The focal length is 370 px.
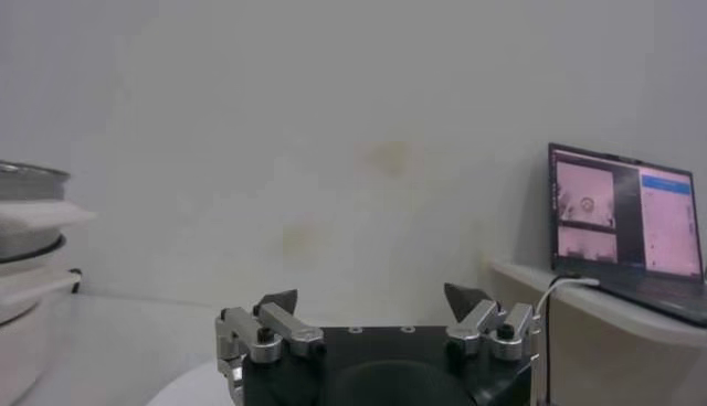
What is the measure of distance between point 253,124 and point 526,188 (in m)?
0.571

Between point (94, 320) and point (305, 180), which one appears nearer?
point (94, 320)

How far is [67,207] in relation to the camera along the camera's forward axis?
330mm

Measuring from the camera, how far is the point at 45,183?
33.8 cm

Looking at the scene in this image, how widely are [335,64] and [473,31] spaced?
29.1 cm

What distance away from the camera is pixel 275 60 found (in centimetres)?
66.8

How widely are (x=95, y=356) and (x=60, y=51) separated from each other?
0.513m

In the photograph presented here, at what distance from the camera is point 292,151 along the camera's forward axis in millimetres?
682

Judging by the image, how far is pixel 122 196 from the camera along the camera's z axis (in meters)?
0.636

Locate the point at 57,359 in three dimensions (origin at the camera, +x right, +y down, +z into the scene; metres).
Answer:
(-0.348, 0.176, 0.422)

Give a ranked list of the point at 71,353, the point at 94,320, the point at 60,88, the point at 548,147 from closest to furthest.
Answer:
the point at 71,353 → the point at 94,320 → the point at 60,88 → the point at 548,147

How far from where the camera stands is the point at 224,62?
65.9 cm

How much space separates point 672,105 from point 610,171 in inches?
10.07

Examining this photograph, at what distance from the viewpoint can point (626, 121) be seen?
32.29 inches

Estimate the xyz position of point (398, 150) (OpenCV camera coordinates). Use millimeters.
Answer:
(79, -111, 717)

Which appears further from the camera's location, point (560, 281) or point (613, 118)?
point (613, 118)

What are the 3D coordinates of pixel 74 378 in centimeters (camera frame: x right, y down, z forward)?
(-30.6, 18.5, 39.2)

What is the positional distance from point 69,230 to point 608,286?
89.6 centimetres

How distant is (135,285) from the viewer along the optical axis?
64.3 cm

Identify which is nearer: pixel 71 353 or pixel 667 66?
pixel 71 353

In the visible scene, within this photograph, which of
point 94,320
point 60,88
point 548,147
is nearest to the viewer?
point 94,320

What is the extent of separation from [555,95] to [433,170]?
32.0cm

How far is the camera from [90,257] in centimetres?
62.9
